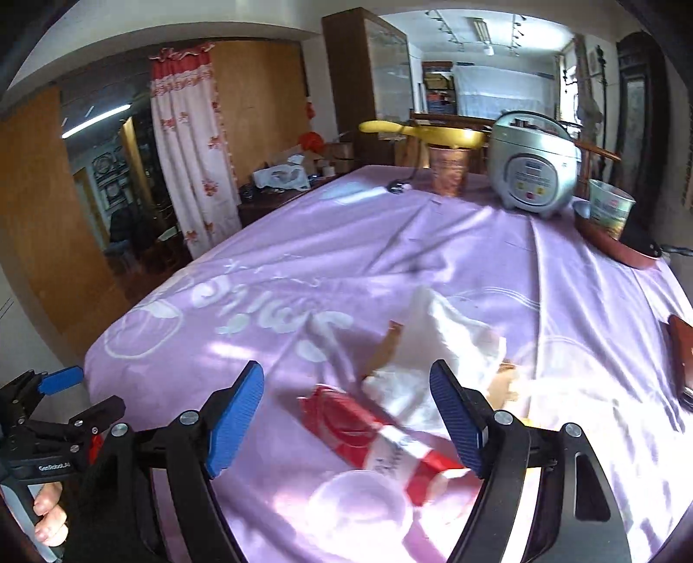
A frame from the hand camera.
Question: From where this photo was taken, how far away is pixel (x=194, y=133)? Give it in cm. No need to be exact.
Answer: 129 cm

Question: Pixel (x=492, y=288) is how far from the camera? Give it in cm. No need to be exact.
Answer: 28 cm

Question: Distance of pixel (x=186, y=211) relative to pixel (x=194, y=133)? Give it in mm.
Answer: 538 mm

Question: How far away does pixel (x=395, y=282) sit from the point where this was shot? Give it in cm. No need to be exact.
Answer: 31 cm

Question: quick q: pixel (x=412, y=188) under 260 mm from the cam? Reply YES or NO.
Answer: NO

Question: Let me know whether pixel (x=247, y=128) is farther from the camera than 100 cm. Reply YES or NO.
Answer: YES

